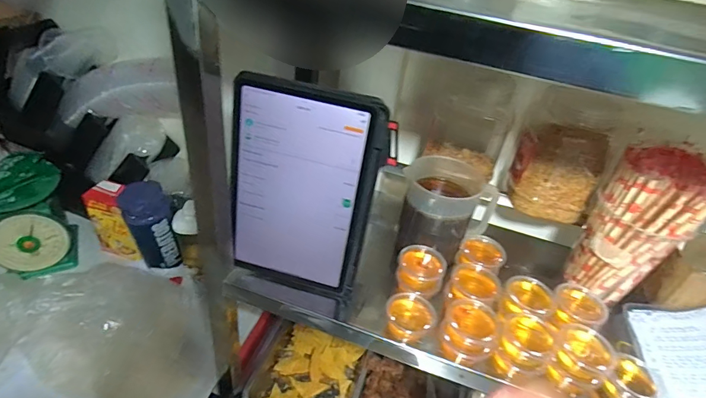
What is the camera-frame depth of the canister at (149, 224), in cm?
85.1
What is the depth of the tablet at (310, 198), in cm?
49.2
